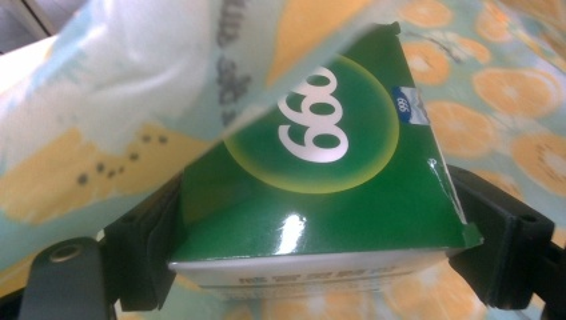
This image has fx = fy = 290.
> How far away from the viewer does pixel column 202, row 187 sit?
Approximately 0.069 m.
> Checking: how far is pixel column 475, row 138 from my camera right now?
Roughly 0.180 m.
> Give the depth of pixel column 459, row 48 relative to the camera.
The camera is 0.226 m from pixel column 459, row 48.
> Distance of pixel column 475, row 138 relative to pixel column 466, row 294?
I get 0.096 m.
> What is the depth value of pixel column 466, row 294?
About 0.131 m.
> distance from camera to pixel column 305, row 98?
The depth is 0.079 m.
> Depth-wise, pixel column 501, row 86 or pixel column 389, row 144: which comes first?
Going with pixel column 389, row 144.
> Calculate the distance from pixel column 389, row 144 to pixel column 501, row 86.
They're about 0.190 m apart.
